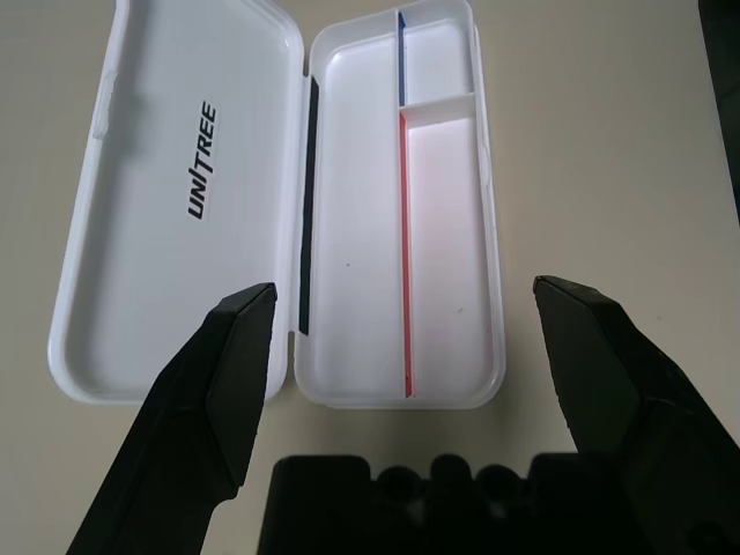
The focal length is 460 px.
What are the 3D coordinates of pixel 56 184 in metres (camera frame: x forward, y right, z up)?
(0.273, -0.190, 0.057)

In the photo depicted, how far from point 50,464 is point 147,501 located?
0.198 m

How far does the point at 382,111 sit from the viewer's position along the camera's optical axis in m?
0.224

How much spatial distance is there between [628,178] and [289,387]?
0.166 m

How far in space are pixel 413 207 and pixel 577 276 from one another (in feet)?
0.243

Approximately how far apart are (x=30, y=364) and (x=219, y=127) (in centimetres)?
16.5

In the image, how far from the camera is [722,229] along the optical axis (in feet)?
0.562

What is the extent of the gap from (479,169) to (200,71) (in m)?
0.124

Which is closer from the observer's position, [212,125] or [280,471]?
[280,471]

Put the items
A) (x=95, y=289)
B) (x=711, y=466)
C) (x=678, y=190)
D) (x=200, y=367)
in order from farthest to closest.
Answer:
(x=678, y=190) → (x=95, y=289) → (x=200, y=367) → (x=711, y=466)

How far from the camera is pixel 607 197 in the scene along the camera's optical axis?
0.187 metres

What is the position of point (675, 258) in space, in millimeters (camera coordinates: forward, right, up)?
(172, 116, 8)

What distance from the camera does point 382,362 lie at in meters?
0.185

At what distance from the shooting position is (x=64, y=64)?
1.008ft

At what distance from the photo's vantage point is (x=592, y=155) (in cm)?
19.4

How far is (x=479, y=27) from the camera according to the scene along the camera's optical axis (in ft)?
0.752

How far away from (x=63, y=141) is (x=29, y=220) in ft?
0.176

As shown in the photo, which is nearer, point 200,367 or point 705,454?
point 705,454

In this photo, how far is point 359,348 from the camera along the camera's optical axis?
0.620 ft

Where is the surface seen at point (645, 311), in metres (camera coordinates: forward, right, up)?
(0.169, 0.103, -0.012)

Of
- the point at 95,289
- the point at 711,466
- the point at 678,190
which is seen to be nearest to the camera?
the point at 711,466

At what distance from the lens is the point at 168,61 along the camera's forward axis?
0.174 meters

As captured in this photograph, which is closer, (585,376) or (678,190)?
(585,376)
